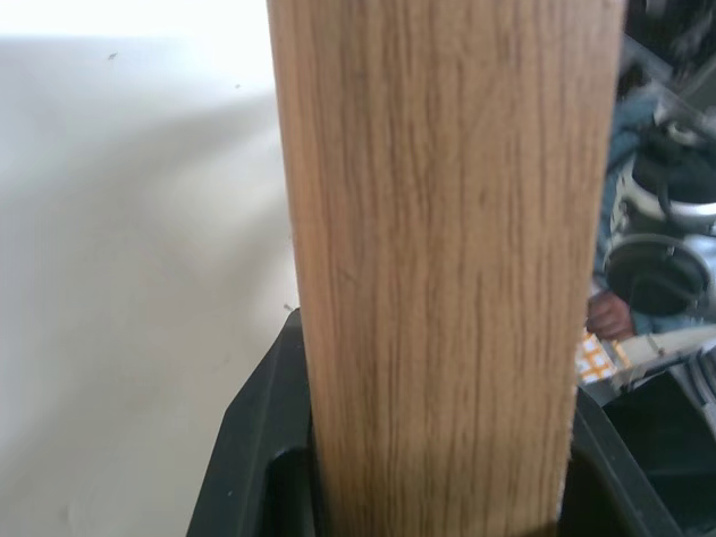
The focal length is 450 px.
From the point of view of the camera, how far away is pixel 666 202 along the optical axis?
276 mm

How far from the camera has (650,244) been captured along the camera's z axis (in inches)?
11.59

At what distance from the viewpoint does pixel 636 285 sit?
0.31 meters

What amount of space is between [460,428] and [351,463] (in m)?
0.01

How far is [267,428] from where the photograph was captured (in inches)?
2.46

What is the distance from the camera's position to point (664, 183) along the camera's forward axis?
0.27 m

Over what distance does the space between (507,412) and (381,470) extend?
1.8cm

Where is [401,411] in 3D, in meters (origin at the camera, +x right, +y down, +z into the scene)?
(0.005, 0.018, 0.056)

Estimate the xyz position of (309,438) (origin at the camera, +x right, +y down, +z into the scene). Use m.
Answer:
(-0.007, 0.023, 0.061)

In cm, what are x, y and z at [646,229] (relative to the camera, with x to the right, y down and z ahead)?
(18.9, -2.5, 29.1)

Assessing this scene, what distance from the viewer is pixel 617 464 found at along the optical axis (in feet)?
0.20

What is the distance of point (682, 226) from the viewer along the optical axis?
280 mm

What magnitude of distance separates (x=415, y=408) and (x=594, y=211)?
0.03 metres

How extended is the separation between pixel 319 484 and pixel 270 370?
0.76 inches

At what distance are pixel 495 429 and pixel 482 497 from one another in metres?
0.01

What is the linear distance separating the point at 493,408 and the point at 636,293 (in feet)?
1.04

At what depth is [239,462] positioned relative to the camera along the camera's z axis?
58mm

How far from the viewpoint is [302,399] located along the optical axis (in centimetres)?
6.7
